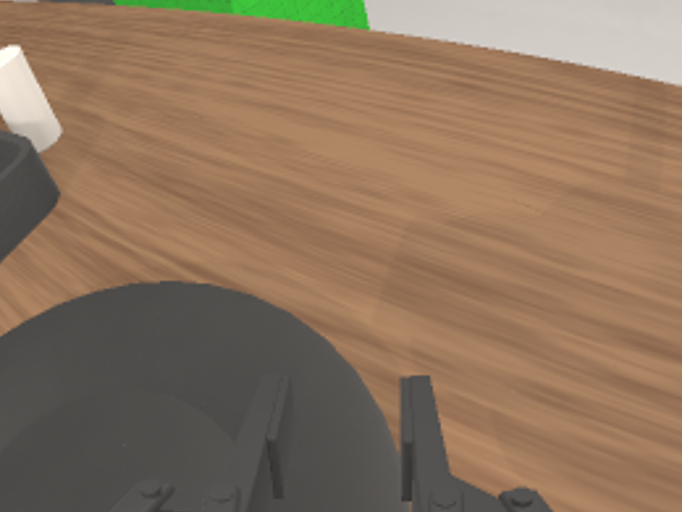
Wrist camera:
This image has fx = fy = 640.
camera-to-plate at x=111, y=429 distance - 24.8 cm
the cylinder at x=19, y=98/point x=392, y=279 farther from lens - the cylinder at x=19, y=98
depth order point x=536, y=116 vs point x=200, y=119 - farther - point x=200, y=119
the plate at x=111, y=429 / the cylinder at x=19, y=98 distance - 27.0 cm
point x=35, y=437 or point x=431, y=169 farther away - point x=431, y=169
